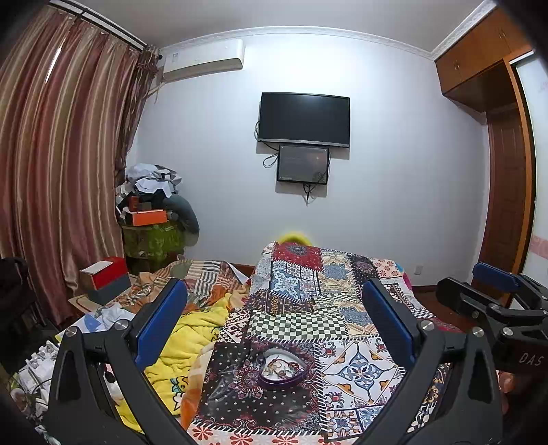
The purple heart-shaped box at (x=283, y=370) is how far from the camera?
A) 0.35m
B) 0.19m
A
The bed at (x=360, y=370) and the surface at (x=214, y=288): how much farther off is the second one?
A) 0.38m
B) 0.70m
B
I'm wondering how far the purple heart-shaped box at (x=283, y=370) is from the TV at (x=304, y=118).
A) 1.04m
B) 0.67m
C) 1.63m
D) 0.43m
C
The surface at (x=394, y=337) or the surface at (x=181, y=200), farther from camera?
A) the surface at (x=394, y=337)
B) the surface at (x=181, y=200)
B
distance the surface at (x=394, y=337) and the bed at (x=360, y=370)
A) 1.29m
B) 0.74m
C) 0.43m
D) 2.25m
C
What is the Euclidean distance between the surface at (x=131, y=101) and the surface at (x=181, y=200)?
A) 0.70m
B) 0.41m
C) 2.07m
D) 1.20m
D
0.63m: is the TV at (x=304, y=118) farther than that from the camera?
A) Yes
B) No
A
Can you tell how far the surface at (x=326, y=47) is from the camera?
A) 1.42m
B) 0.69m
A
